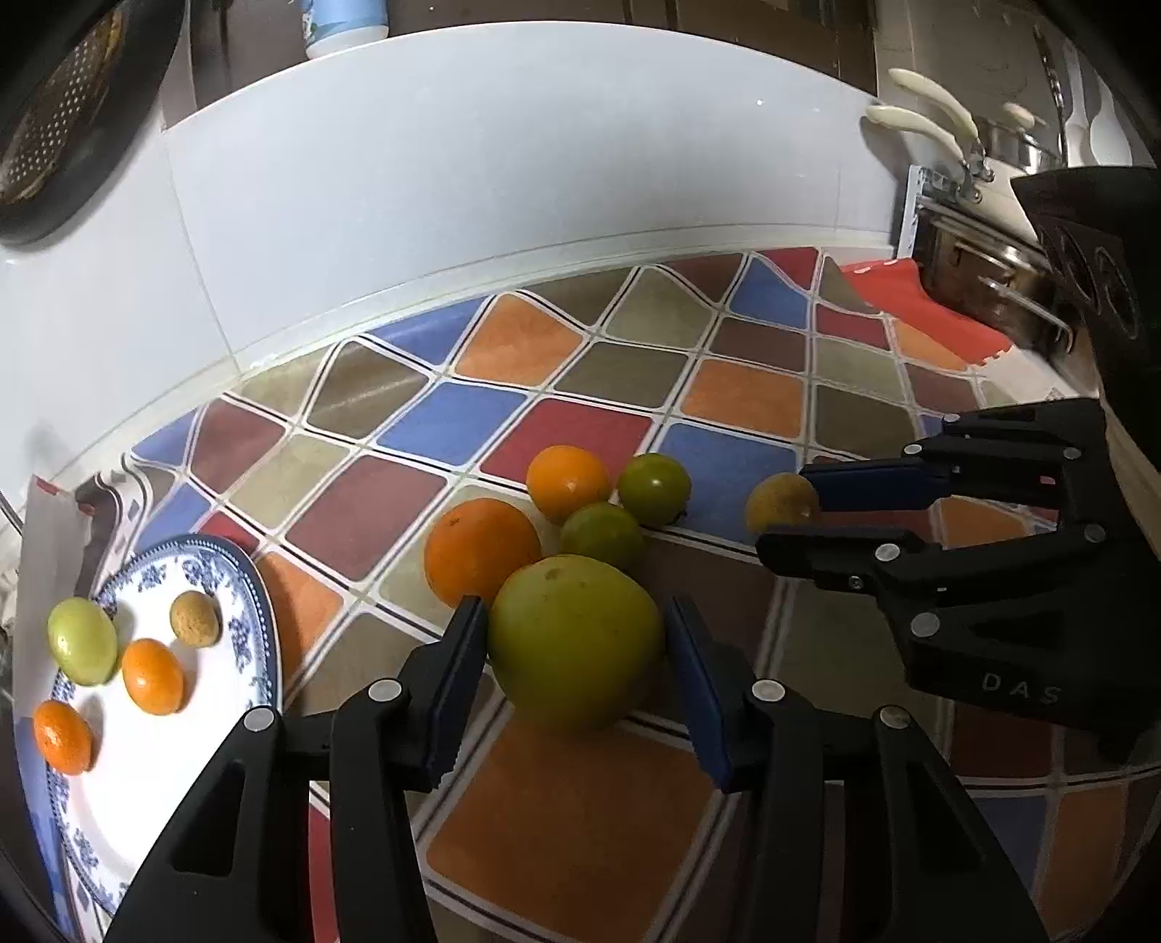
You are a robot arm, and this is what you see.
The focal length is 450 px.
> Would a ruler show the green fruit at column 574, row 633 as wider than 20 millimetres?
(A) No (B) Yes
B
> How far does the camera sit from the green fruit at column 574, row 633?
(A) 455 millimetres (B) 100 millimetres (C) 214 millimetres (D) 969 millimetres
B
